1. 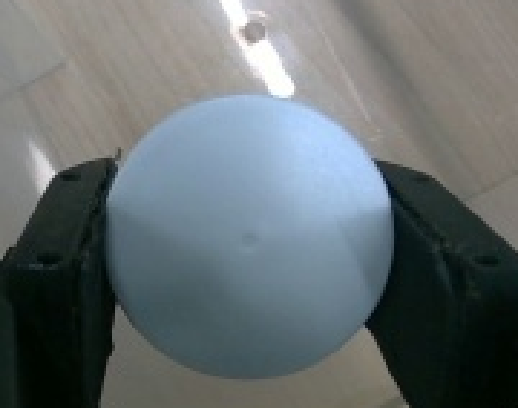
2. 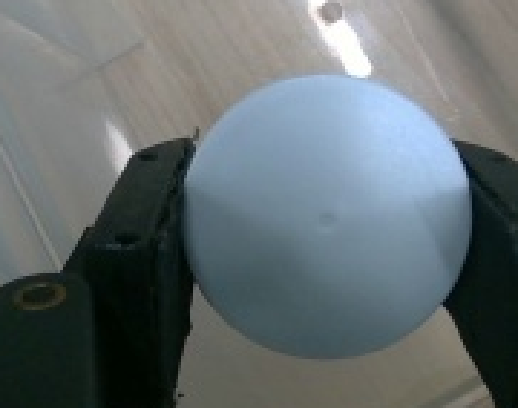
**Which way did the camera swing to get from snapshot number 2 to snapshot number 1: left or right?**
Right.

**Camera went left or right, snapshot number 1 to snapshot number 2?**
Left.

